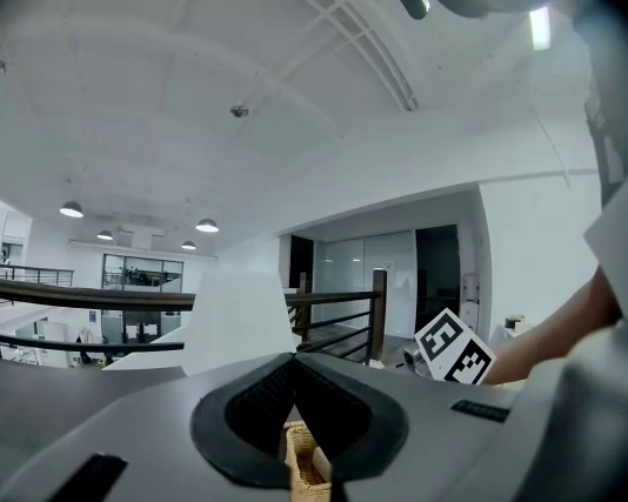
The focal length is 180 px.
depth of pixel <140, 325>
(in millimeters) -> about 4855 millimeters
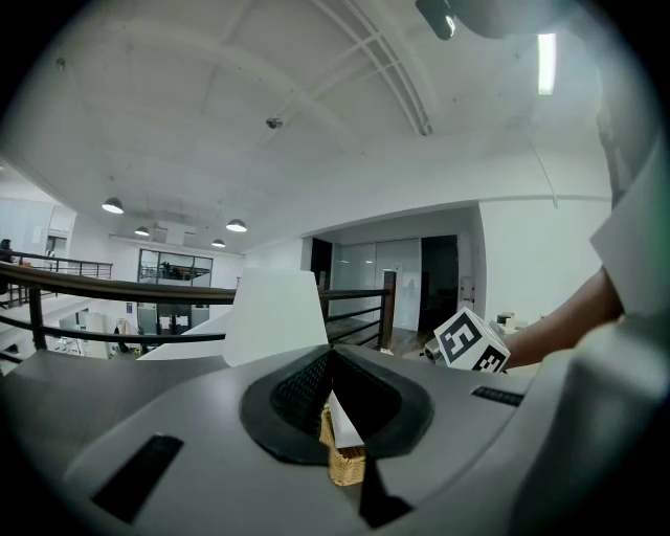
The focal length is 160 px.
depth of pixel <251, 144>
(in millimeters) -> about 2500 millimeters
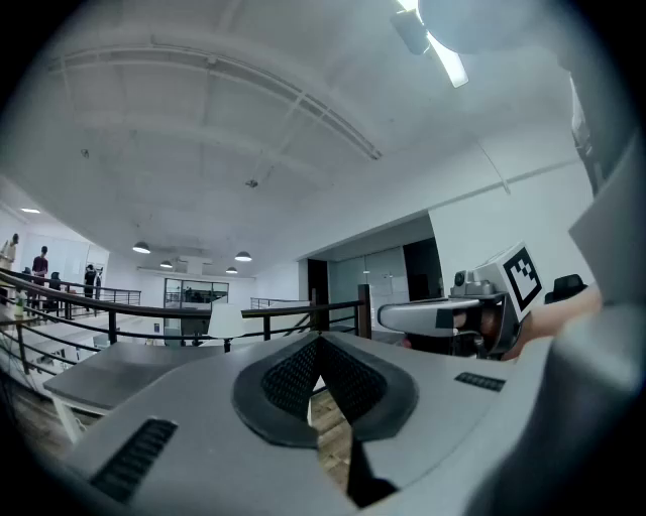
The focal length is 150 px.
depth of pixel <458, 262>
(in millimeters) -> about 1466 millimeters
